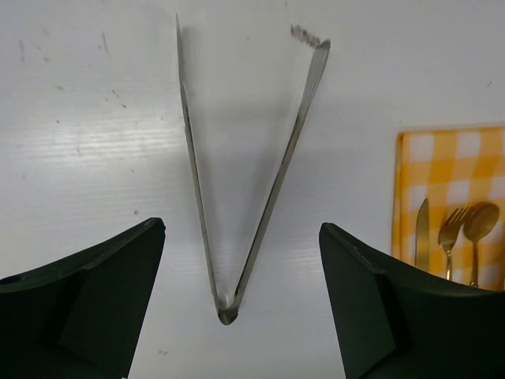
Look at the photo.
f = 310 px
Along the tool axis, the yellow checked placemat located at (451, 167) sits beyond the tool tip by fourteen centimetres.
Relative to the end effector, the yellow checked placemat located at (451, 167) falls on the right.
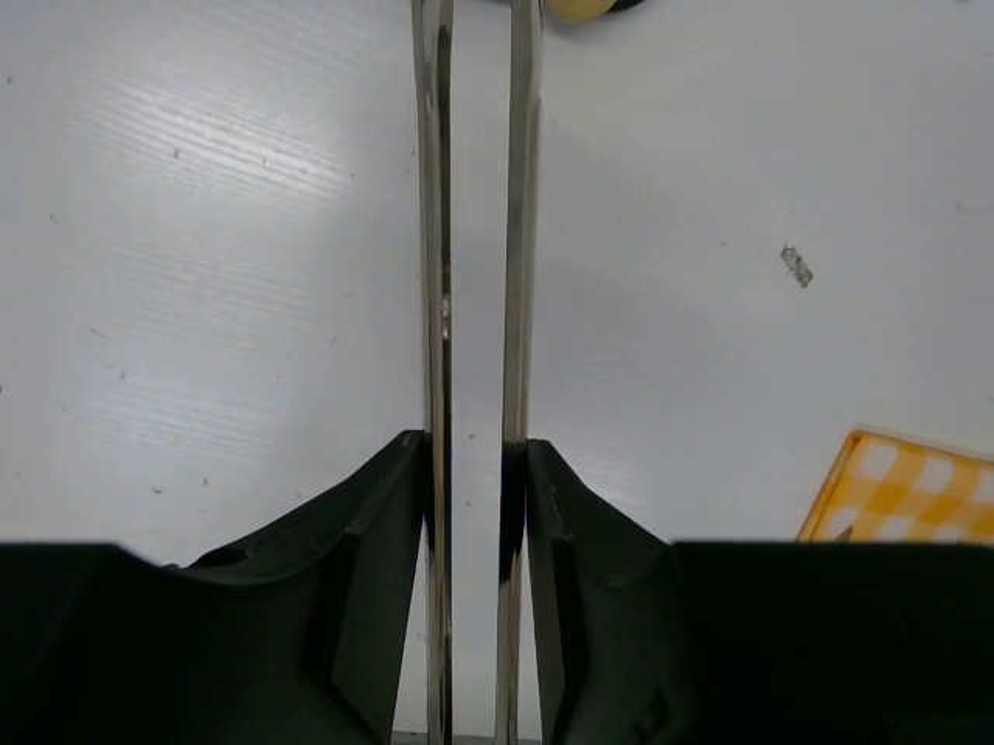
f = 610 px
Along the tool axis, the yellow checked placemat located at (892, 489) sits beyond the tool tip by thirteen centimetres.
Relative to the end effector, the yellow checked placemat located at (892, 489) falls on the right.
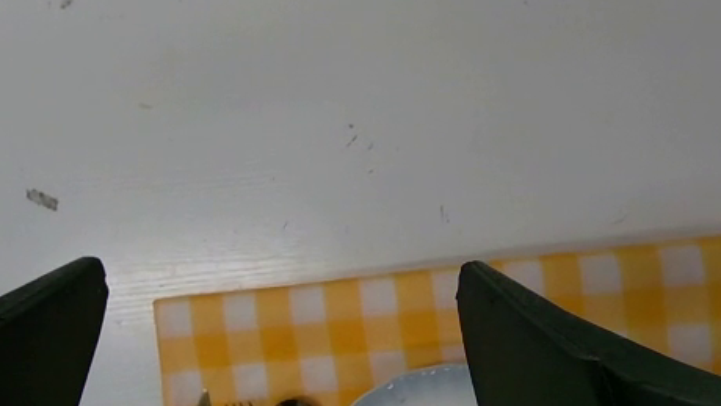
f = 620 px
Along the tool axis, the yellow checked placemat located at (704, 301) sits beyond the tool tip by twelve centimetres.
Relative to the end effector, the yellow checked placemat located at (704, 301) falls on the right.
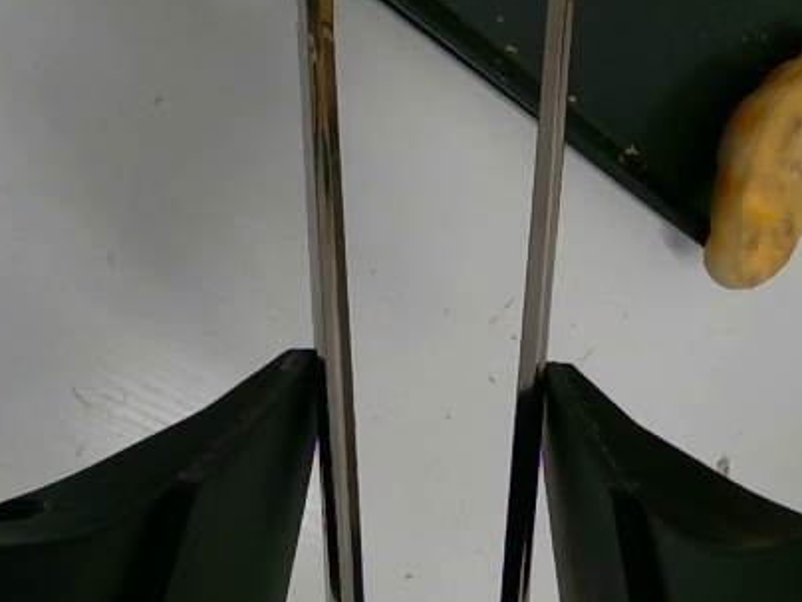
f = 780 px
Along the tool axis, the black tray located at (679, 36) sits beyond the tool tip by twenty-two centimetres.
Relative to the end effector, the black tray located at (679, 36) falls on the right.
